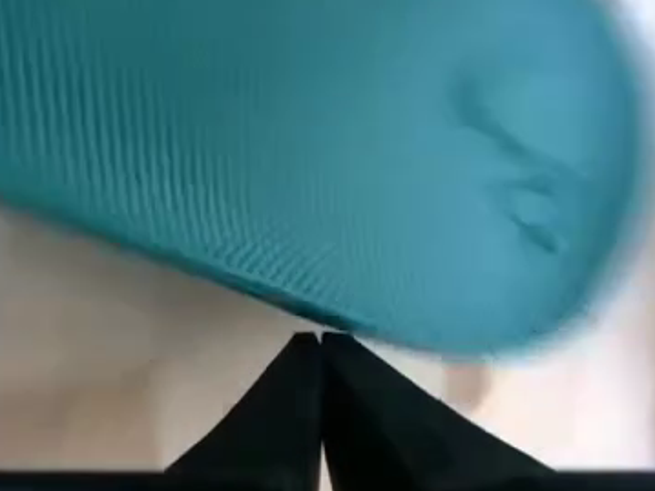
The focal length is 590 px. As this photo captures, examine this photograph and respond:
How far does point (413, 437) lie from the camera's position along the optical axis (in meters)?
0.07

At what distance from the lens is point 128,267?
99mm

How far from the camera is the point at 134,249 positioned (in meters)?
0.10

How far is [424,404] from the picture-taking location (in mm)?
75

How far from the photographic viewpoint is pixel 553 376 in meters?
0.16

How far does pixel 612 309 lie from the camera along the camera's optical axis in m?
0.17

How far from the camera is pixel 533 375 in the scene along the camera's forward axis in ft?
0.52

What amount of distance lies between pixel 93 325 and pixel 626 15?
141 mm

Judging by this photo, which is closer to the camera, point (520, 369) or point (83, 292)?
point (83, 292)

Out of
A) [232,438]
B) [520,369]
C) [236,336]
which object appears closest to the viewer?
[232,438]

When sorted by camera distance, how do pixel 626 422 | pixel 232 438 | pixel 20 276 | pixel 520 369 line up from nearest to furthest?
pixel 232 438 → pixel 20 276 → pixel 520 369 → pixel 626 422

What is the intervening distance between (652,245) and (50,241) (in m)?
0.15

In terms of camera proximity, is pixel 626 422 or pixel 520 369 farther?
pixel 626 422

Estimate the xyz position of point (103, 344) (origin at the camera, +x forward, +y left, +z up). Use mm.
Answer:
(99, 39, -17)

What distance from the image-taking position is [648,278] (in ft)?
0.56

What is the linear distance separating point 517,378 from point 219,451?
11.1 cm

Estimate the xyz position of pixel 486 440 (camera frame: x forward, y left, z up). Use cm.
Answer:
(6.6, -1.7, -2.1)

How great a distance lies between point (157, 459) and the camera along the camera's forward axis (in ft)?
0.35

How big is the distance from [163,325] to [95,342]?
1.2 centimetres

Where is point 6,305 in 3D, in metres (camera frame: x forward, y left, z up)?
(0.090, 0.052, -0.010)

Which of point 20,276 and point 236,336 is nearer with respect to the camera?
point 20,276

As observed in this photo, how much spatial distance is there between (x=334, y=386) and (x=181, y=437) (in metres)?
0.04
